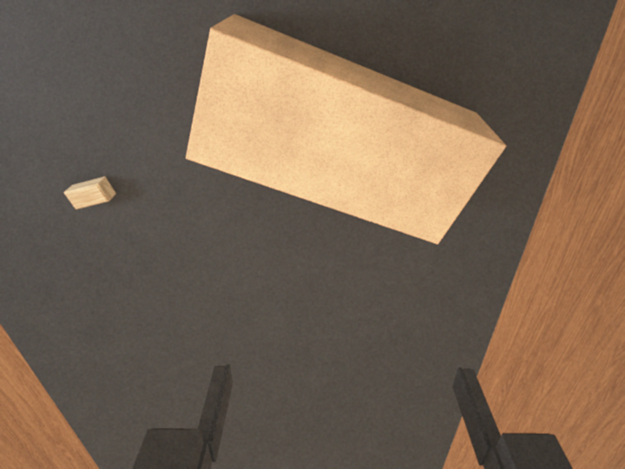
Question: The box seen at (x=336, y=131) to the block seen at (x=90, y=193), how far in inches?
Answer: About 10.4 inches

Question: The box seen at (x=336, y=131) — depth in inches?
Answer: About 11.3 inches

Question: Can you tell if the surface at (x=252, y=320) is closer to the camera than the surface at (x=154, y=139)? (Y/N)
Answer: N

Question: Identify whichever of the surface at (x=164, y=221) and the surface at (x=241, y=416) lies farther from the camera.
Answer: The surface at (x=241, y=416)

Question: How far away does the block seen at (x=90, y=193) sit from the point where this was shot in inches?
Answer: About 15.5 inches

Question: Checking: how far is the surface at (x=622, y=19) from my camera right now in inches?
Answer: About 37.5 inches

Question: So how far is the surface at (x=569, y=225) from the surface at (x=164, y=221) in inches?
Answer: About 52.2 inches

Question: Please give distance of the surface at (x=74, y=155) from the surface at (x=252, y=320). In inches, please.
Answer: About 10.9 inches

